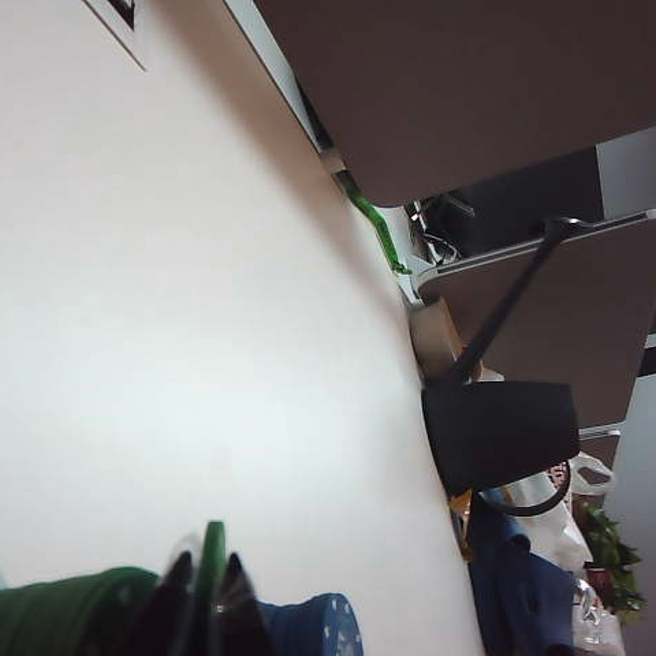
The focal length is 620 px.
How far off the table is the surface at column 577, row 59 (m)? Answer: 0.23
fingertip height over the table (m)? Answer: 0.08
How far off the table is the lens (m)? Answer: 0.13
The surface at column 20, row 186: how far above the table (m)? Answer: 0.00
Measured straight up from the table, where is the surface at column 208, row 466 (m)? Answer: 0.00
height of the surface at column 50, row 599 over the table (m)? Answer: 0.04
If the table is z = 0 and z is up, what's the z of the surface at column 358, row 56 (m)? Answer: 0.07
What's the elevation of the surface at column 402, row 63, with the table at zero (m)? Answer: 0.10
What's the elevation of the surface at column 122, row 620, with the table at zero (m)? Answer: 0.05
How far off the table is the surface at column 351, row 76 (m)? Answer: 0.06
